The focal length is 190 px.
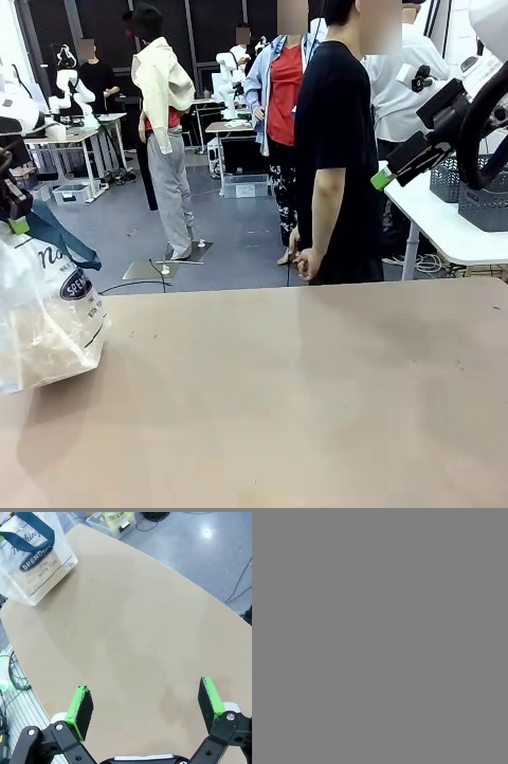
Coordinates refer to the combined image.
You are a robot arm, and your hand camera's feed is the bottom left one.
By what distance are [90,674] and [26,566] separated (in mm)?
404

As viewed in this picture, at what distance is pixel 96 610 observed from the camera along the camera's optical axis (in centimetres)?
59.4

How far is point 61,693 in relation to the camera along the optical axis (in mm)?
525

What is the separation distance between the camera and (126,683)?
1.585ft

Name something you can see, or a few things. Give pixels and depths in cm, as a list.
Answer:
- bag (30, 556): 52.2 cm

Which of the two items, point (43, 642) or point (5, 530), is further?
point (43, 642)

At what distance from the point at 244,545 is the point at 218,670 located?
1.634m

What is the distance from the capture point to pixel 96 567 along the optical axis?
665 millimetres

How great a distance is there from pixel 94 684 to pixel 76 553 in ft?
1.797

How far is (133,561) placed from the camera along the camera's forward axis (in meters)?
0.622

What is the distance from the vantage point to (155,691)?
0.454 metres

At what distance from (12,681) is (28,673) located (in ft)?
0.878

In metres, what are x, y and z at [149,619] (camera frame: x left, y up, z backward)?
(-0.066, 0.050, -0.526)

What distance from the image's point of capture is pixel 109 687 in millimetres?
492

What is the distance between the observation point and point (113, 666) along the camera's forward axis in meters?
0.512

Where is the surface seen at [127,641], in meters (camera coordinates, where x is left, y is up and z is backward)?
(-0.005, -0.011, -0.524)

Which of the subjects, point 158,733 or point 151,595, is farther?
point 151,595
